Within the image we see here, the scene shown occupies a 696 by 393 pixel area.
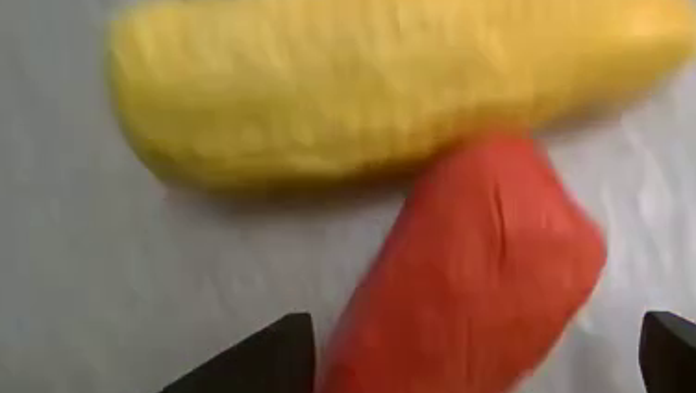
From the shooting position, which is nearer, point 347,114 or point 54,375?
point 347,114

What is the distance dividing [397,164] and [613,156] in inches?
2.26

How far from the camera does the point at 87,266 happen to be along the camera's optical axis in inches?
5.96

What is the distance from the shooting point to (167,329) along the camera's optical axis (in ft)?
0.481

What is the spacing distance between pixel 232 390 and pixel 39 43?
126 mm

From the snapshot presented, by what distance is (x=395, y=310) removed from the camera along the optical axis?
111mm

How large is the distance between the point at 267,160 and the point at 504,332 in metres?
0.057

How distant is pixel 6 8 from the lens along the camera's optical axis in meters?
0.168

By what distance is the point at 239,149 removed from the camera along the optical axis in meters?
0.122

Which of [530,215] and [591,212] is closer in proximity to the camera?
[530,215]

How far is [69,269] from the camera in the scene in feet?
0.497

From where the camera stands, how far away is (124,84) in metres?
0.117

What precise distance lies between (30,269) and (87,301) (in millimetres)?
16

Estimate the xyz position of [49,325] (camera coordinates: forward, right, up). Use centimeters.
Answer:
(14.9, -7.0, -3.1)

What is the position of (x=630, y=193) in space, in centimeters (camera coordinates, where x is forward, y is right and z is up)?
(14.3, 7.0, 0.1)

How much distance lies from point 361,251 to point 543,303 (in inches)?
2.03

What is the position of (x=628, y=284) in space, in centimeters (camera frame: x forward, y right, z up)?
(13.8, 6.8, -2.1)

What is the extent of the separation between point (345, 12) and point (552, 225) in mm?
58

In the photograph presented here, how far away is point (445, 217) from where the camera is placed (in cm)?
11.2

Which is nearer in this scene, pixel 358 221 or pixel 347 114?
pixel 347 114

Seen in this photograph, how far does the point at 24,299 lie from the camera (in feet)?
0.496
